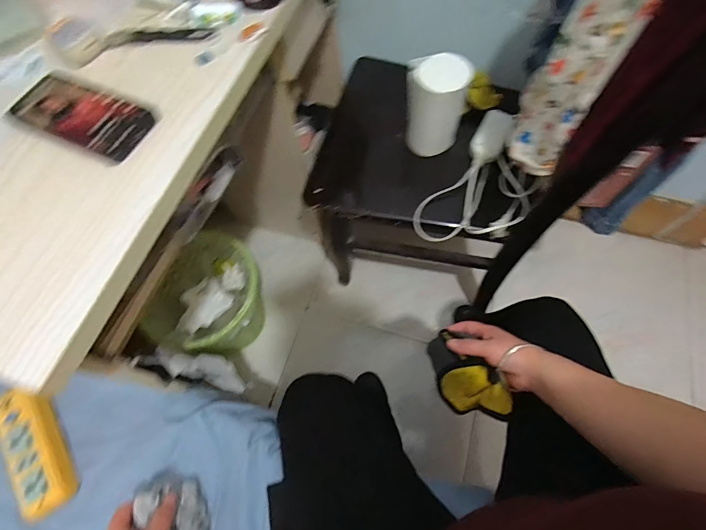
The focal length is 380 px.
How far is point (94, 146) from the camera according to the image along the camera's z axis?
38.5 cm

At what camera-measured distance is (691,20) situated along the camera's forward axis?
1.259ft

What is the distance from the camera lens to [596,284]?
1.117 metres

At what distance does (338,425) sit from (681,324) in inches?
46.17

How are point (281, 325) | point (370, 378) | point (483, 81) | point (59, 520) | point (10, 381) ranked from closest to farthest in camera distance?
point (10, 381), point (59, 520), point (483, 81), point (370, 378), point (281, 325)

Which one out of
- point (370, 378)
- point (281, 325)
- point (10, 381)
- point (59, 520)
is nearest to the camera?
point (10, 381)

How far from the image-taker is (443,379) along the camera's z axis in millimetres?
535

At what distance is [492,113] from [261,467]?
731 mm

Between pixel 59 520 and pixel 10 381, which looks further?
pixel 59 520

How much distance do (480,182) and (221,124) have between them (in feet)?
1.594

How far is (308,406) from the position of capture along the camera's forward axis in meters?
0.525

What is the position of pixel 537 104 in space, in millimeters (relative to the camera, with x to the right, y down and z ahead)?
(250, -217, 512)

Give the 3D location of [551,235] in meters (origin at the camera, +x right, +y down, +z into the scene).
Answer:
(0.563, -0.083, 1.076)

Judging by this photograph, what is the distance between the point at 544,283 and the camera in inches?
43.29

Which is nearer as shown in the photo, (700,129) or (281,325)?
(700,129)

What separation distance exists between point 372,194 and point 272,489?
70.8 centimetres

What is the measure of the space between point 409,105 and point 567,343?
24.97 inches

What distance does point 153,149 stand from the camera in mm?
391

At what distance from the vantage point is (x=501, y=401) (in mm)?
481

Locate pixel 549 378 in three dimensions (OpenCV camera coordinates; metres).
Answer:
(0.223, 0.129, 0.430)

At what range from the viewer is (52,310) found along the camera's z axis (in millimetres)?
323

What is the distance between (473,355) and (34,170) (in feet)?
1.764

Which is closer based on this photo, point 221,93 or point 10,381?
point 10,381
